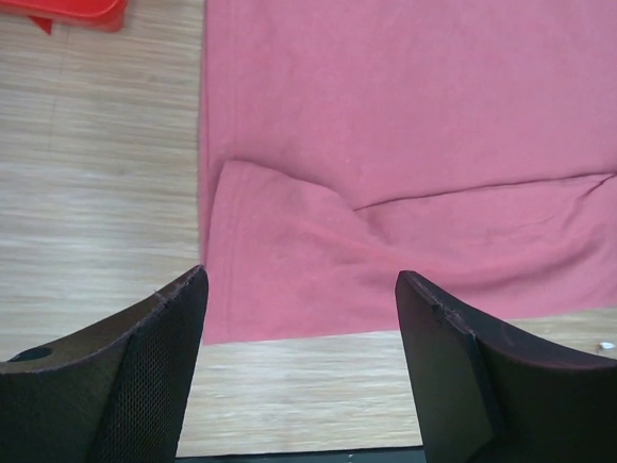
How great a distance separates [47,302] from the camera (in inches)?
11.89

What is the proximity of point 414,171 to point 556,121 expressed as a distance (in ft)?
0.470

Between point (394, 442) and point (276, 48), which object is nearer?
point (276, 48)

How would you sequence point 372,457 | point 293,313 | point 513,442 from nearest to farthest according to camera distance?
point 513,442, point 293,313, point 372,457

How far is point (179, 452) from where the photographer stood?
33.3 centimetres

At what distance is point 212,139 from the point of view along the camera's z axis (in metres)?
0.309

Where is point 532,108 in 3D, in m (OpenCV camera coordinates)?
(0.196, -0.108, 0.358)

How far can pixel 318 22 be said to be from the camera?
0.316m

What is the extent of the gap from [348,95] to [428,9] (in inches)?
3.85

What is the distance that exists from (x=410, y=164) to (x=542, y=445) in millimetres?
297

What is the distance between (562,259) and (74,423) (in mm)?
413

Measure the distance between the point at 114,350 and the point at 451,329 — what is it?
0.070 meters

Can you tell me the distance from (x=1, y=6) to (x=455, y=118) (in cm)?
31.2

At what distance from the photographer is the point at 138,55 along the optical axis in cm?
29.5

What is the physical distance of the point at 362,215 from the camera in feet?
1.116

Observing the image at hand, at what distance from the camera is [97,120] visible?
0.295m

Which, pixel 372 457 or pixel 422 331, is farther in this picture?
pixel 372 457

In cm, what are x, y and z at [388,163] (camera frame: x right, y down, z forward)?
(6.6, -5.6, 33.9)

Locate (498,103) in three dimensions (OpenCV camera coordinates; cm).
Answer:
(16.2, -10.9, 35.1)

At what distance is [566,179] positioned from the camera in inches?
14.64

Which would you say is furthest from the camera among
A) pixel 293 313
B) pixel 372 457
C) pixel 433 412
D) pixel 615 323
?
pixel 615 323

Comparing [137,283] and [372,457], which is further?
[372,457]

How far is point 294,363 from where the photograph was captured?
34.4cm
